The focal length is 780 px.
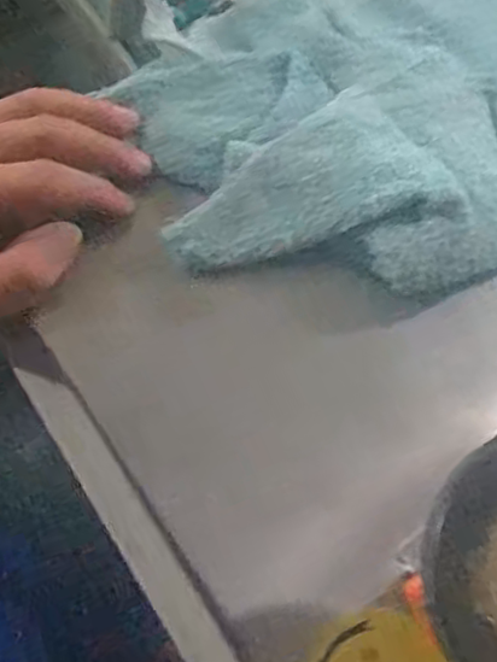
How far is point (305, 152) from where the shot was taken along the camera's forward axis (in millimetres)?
361

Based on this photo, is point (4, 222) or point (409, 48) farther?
point (409, 48)

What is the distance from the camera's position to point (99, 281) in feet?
1.252

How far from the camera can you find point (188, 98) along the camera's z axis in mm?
389

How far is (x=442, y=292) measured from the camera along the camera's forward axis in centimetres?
36.7

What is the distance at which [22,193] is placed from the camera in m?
0.357

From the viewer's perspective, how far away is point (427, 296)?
36.8 cm

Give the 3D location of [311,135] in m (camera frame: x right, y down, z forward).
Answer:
(0.030, -0.092, 0.362)

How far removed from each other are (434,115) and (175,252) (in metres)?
0.142

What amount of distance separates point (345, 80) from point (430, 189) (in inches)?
3.08

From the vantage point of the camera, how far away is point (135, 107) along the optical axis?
395mm

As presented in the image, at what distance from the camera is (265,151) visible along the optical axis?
36.5 cm

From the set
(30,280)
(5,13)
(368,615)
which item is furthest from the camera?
(5,13)

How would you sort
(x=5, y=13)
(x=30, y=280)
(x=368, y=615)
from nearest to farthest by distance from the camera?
(x=368, y=615) < (x=30, y=280) < (x=5, y=13)

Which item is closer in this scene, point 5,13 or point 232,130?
point 232,130

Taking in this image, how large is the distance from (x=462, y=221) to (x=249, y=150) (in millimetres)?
105

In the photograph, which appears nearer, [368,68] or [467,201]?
[467,201]

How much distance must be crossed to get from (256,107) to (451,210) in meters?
0.108

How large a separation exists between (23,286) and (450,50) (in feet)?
0.809

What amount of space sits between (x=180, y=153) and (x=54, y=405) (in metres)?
0.135

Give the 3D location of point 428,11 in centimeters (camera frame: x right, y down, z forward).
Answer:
(9.8, -17.6, 41.0)

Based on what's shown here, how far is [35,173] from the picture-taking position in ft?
1.171

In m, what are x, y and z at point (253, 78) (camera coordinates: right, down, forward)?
(0.002, -0.126, 0.384)
